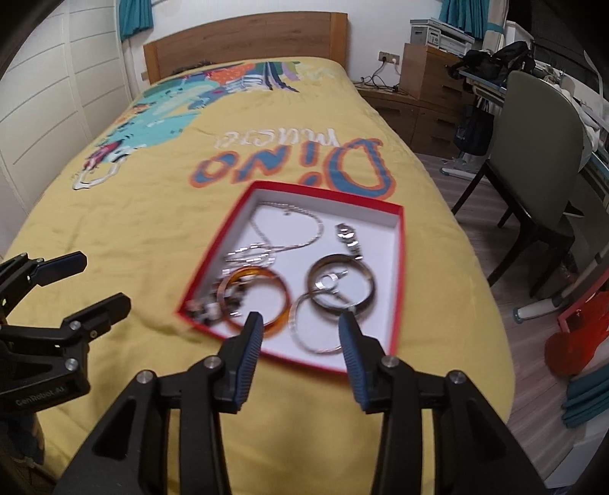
Input: Checking: how far is the spot at pixel (267, 262) from my camera right now?
Output: about 10.8 in
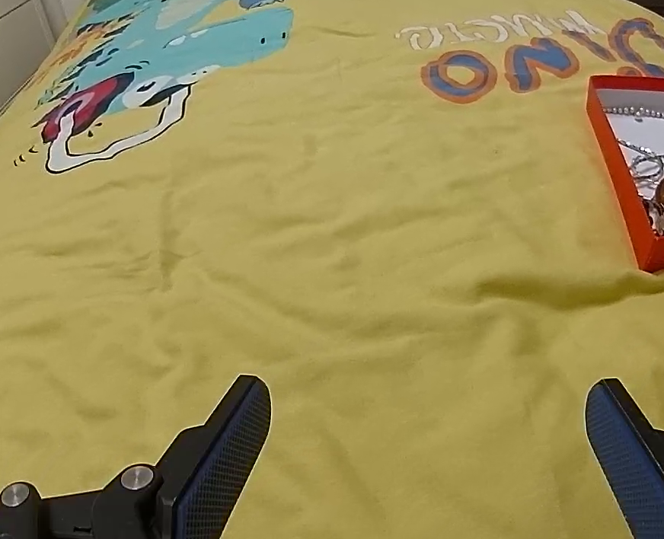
Input: Checking: how far is the spot at pixel (379, 342) from my camera right now?
Output: about 10.6 in
